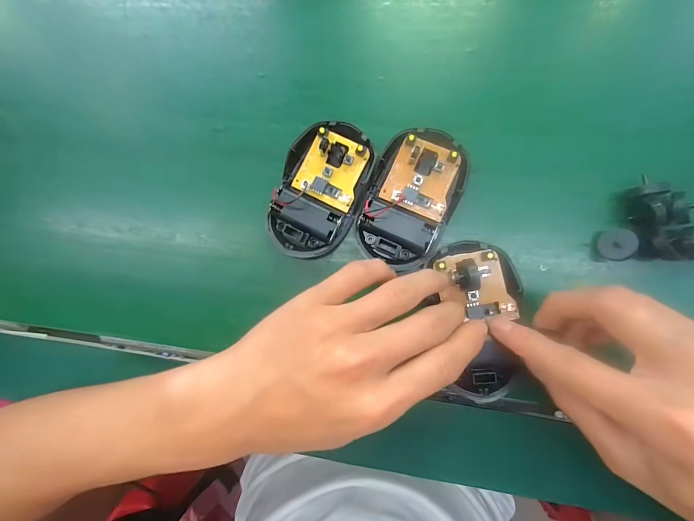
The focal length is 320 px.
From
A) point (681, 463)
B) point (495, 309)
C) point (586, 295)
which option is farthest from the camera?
point (495, 309)

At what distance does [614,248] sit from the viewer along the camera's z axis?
195 millimetres

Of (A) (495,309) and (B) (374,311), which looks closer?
(B) (374,311)

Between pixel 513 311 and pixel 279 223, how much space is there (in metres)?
0.166

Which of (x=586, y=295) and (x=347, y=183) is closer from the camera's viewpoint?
(x=586, y=295)

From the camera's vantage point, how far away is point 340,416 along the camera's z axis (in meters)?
0.140

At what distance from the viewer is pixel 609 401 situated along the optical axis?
0.140 metres

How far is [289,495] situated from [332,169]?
0.288 meters

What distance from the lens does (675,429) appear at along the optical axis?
0.119 m

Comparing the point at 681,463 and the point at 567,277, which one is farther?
the point at 567,277

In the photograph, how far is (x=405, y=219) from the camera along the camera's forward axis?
20.9cm

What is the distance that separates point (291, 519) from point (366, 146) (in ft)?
1.007

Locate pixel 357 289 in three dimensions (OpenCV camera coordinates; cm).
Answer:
(0.5, 1.5, 16.3)

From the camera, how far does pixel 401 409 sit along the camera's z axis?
0.145 meters

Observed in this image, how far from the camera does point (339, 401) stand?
140mm

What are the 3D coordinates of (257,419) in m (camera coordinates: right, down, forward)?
(-0.042, 0.075, 0.149)

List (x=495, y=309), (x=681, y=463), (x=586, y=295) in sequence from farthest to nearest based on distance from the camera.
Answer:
(x=495, y=309)
(x=586, y=295)
(x=681, y=463)

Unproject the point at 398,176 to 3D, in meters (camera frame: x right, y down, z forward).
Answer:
(0.035, -0.058, 0.217)

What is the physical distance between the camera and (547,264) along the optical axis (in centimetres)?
20.7

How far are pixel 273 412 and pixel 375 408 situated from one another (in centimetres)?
4.8

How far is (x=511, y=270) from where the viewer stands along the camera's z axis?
0.198 metres

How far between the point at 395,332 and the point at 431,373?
0.99 inches

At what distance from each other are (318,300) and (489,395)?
0.127 m
